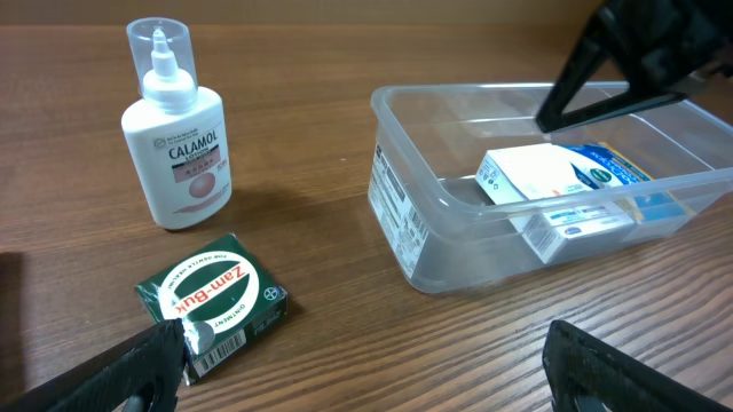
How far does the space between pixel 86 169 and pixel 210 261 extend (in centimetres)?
16.5

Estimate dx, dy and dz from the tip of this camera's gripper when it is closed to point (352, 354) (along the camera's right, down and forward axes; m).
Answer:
(-0.009, 0.057, 0.134)

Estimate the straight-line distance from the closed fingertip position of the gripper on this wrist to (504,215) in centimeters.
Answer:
13.3

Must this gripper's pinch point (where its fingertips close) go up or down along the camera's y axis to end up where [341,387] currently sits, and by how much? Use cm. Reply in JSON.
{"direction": "down", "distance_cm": 7.0}

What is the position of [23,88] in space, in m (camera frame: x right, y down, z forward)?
(-0.340, -0.117, 0.363)

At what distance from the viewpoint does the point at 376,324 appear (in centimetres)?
24.5

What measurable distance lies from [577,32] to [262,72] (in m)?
0.722

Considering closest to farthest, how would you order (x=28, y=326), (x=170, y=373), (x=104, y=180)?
(x=170, y=373), (x=28, y=326), (x=104, y=180)

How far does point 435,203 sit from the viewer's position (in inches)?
8.12

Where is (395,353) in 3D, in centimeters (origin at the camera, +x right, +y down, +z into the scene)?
(1.7, 9.2, 23.4)

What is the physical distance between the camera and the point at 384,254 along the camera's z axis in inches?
11.33

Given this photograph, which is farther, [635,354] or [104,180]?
[104,180]

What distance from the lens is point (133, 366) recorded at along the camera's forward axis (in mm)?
74

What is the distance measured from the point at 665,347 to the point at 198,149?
0.357 metres

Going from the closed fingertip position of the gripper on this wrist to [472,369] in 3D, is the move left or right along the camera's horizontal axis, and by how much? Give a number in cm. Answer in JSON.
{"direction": "right", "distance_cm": 6.7}

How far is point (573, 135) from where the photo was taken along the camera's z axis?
369 mm

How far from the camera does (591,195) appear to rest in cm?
22.3

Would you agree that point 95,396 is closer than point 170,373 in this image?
Yes

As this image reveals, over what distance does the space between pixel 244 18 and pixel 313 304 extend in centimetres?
48.0

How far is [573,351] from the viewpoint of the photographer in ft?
0.269

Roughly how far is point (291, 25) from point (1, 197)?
43.7cm

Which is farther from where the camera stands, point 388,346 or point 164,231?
point 164,231

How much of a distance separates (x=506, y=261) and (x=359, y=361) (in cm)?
12.4

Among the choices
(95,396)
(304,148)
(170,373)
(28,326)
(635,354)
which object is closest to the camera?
(95,396)

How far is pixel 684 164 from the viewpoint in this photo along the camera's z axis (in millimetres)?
349

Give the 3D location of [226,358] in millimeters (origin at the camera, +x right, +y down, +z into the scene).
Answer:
(-83, 88, 215)

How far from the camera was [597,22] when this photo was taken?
0.705 feet
